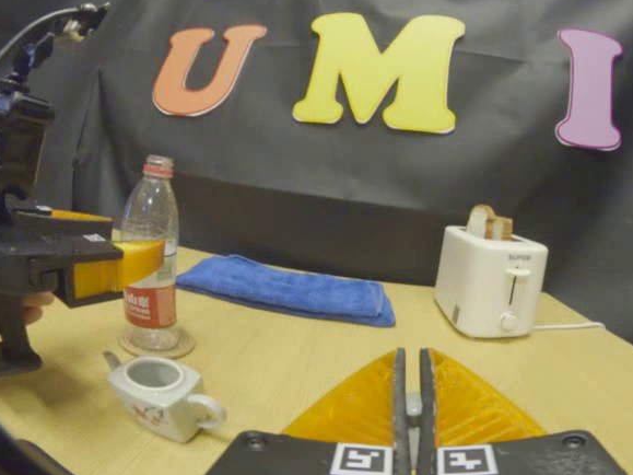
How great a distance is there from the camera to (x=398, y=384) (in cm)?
11.5

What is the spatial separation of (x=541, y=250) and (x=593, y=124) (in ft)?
1.161

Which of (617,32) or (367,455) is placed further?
(617,32)

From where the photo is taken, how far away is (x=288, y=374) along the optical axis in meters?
0.361

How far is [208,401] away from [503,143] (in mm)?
649

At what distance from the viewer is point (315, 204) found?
719 mm

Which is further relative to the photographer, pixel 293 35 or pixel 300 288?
pixel 293 35

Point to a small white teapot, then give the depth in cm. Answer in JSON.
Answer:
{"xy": [156, 396], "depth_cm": 19.1}

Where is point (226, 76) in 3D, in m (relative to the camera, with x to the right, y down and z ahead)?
(-0.247, -0.431, 0.775)

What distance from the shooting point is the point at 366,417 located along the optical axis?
0.320 ft

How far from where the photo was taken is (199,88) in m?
0.801

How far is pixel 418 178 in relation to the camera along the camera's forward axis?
0.648 m

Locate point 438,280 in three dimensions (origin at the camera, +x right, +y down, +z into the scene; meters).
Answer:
(0.219, 0.094, 0.613)

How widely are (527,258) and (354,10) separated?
0.718 meters

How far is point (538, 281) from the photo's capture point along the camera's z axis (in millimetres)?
414

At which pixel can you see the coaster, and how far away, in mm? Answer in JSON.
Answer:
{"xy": [156, 345], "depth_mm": 357}

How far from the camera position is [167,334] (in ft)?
1.201

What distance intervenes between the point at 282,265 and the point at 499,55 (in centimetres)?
69.3

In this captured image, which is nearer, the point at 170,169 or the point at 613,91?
the point at 170,169
